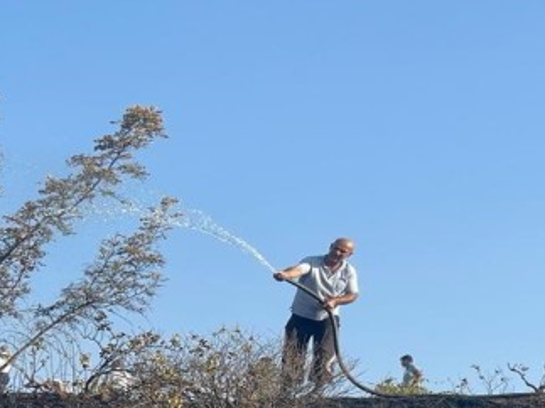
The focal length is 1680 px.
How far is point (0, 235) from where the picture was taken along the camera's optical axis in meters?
11.0

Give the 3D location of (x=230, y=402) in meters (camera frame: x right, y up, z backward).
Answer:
(-0.25, -1.16, -9.81)

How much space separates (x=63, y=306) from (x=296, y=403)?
1907 mm

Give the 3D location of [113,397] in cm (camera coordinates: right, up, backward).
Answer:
(-111, -135, -1169)

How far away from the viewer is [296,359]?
1039cm

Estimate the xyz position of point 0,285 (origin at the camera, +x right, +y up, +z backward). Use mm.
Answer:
(-1792, -540, -11058)

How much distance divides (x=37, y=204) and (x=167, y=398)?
5.94 ft

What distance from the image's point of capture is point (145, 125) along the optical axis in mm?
11113

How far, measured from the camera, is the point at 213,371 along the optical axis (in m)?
9.79

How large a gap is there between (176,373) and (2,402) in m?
2.47

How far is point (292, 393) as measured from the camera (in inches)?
403

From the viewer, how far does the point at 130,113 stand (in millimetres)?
11109

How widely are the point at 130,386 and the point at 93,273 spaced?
0.80m

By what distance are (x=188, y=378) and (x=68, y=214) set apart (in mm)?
1719

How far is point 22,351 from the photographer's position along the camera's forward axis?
11.5m

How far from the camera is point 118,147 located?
1115 cm

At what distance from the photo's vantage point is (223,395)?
982 centimetres

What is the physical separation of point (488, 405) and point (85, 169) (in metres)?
3.70
